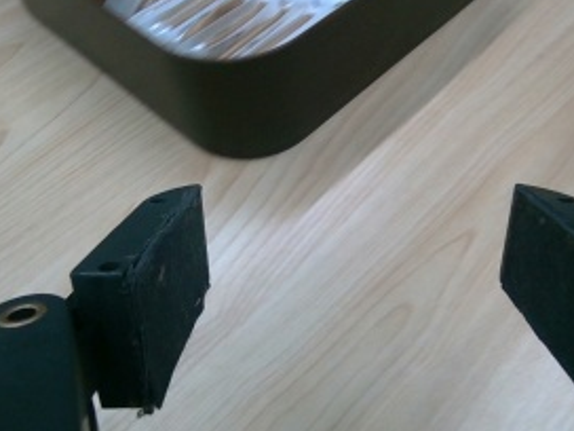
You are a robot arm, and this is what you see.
[request] Say how far the spot at (467, 375) is from the dark tray located at (247, 91). Reply in plain English.
[reply] A straight line from the spot at (467, 375) to the dark tray located at (247, 91) would be 15 centimetres long.
[request] For the log: distance between the spot at (315, 170) and the spot at (300, 13)? Reply in plain English.
[reply] The Euclidean distance from the spot at (315, 170) to the spot at (300, 13) measures 7 centimetres.
[request] What depth would a depth sensor at the camera report for the spot at (471, 193)? Reply in plain English.
[reply] As far as I can tell, the spot at (471, 193) is 22 centimetres from the camera.
[request] am i right that the spot at (218, 322) is further from camera than the spot at (372, 22)
Yes or no?
[reply] no
